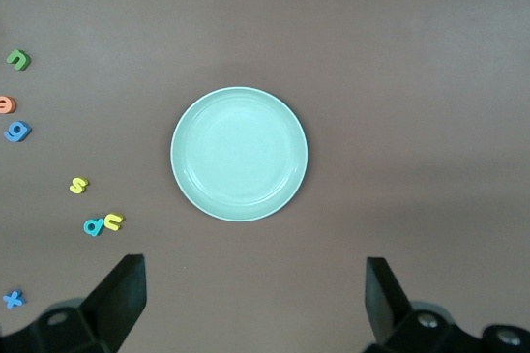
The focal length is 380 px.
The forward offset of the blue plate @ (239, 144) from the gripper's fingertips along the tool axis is forty centimetres.
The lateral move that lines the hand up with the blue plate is five centimetres to the left.
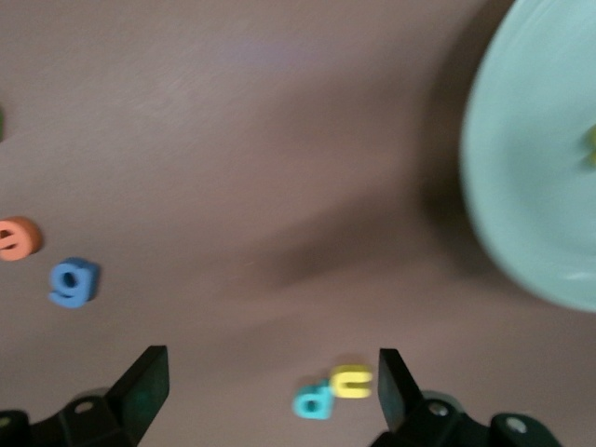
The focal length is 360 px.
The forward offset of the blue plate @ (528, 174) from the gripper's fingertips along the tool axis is four centimetres.
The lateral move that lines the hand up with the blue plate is thirteen centimetres to the right.
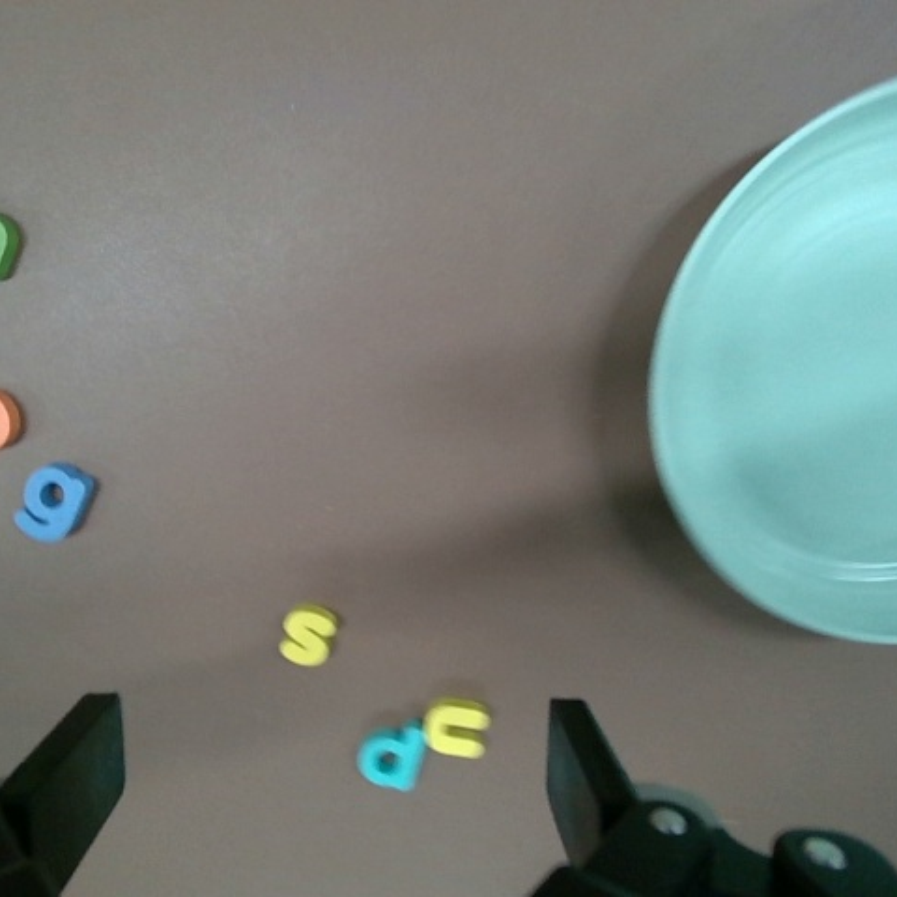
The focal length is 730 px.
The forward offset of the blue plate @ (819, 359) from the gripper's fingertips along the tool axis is eleven centimetres.
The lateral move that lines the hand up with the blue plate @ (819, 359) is seventeen centimetres to the right.
